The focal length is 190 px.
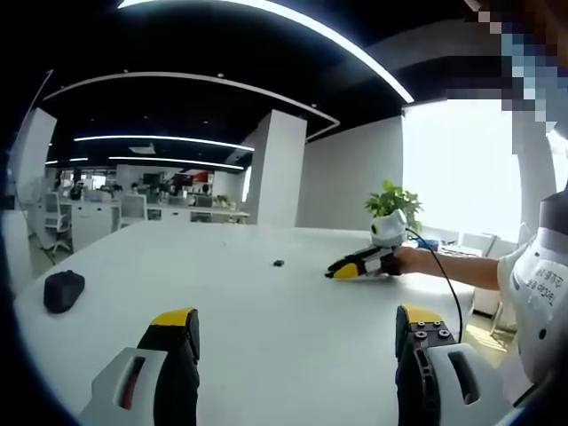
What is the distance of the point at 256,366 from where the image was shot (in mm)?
129

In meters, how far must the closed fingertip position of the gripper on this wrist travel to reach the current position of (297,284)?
0.225

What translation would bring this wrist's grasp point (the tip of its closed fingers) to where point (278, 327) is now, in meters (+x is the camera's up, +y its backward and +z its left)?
(-0.072, -0.074, 0.015)

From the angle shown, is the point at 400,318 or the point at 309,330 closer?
the point at 400,318

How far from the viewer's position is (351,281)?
37.5 cm

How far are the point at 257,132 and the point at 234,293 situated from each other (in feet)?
15.118

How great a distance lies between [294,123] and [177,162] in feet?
12.800

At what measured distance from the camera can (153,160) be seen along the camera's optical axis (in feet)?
15.052

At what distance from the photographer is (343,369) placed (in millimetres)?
132

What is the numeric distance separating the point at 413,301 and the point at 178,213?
8.549ft

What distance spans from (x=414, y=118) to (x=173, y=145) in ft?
19.923

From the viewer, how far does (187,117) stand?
3420mm

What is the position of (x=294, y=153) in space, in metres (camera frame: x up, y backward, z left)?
(1.573, -3.994, -0.030)

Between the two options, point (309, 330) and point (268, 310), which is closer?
point (309, 330)

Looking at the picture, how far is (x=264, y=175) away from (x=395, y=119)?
9.035 feet

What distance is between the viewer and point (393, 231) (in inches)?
14.59

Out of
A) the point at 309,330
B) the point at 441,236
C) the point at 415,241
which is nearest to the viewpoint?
the point at 309,330

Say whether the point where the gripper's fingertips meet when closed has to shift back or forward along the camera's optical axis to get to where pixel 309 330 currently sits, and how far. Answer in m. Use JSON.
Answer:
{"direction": "forward", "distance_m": 0.074}

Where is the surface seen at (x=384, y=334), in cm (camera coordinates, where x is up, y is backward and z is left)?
(-13.8, -18.6, -11.5)

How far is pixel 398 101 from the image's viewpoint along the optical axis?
2254 millimetres

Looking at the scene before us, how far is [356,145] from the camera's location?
3280 millimetres

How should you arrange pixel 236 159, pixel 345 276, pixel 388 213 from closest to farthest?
pixel 345 276 → pixel 388 213 → pixel 236 159

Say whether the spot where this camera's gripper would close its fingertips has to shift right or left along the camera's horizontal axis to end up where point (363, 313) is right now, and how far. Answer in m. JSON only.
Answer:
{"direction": "right", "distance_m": 0.106}

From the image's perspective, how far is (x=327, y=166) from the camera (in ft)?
13.298

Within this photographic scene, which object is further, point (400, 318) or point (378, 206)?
point (378, 206)

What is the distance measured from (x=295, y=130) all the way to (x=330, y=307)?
4.279 m

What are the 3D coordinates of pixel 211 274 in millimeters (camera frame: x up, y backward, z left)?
(-97, -326, 155)
